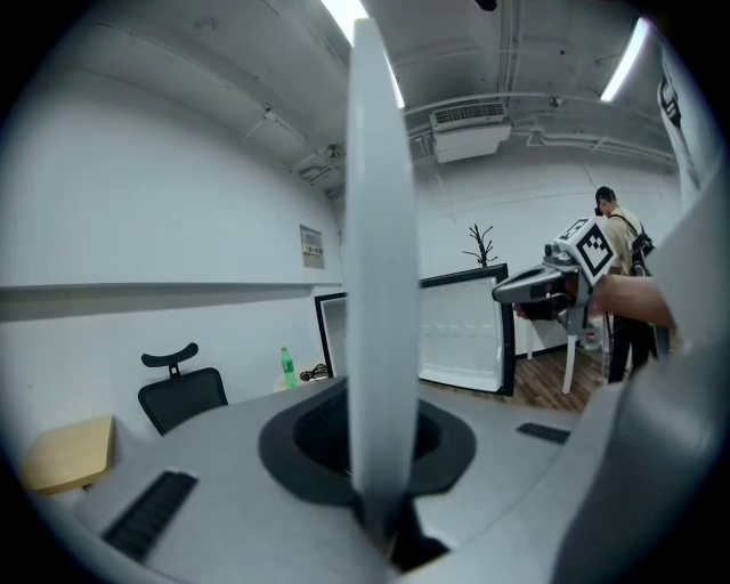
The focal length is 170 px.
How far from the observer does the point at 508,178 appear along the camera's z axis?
172.6 cm

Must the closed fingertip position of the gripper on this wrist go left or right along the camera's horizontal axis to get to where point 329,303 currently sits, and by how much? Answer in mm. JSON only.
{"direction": "left", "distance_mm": 152}

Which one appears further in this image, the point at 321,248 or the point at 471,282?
the point at 321,248

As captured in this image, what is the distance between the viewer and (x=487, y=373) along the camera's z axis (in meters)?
0.500

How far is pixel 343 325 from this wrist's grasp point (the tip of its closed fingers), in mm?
820

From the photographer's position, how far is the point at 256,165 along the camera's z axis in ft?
4.646

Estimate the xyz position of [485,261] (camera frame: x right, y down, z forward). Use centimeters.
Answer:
(123.8, -29.5, 153.6)

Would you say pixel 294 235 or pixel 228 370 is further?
pixel 294 235

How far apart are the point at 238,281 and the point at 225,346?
533 millimetres

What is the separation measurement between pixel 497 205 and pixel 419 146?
1.384 m

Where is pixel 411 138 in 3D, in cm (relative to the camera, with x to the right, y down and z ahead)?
(62.0, -200.3, 178.6)

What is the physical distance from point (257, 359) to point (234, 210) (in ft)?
4.383

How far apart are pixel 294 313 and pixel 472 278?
177.9 centimetres

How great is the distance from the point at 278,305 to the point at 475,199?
2.807 m

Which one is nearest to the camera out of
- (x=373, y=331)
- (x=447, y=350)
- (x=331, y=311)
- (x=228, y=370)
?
(x=373, y=331)

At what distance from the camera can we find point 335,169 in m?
2.155

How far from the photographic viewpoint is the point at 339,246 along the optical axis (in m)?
2.828

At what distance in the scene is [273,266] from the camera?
5.125 feet

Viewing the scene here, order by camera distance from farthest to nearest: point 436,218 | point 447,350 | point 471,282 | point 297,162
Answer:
point 436,218
point 297,162
point 447,350
point 471,282

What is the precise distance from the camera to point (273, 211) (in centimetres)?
162.3

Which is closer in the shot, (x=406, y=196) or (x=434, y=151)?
(x=406, y=196)

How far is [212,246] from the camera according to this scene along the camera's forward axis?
3.387 feet

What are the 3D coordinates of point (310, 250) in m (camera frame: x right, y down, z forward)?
(-0.684, -0.520, 2.134)

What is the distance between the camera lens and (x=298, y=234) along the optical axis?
195.3 centimetres

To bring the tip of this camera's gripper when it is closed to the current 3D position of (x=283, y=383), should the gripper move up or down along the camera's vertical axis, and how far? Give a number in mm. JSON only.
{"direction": "down", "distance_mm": 510}

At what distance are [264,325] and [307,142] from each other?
6.708ft

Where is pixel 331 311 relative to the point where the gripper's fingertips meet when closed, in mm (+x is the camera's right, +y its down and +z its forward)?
(-172, 54, 744)
